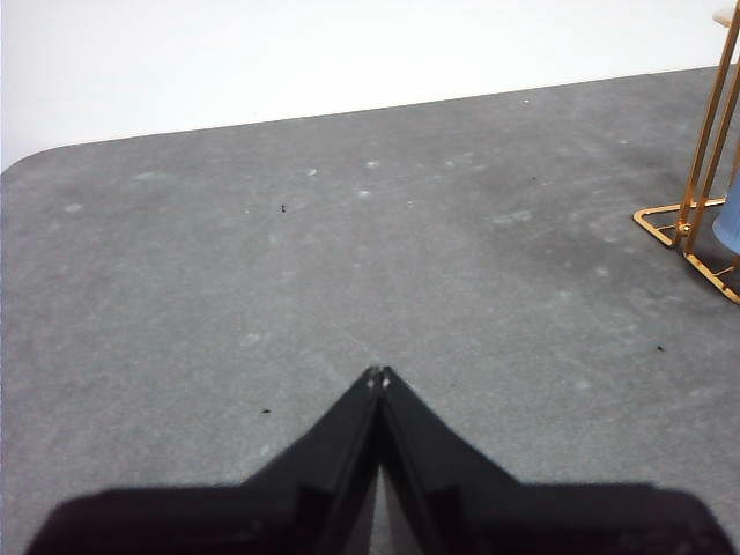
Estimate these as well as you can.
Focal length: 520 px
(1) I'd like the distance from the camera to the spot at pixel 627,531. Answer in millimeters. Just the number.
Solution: 52
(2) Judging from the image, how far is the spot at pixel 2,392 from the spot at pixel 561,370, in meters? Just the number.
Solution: 0.318
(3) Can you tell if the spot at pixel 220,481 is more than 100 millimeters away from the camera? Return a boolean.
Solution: True
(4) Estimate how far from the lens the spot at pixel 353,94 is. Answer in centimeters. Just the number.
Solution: 69.1
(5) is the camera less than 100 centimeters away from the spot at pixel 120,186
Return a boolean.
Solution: True
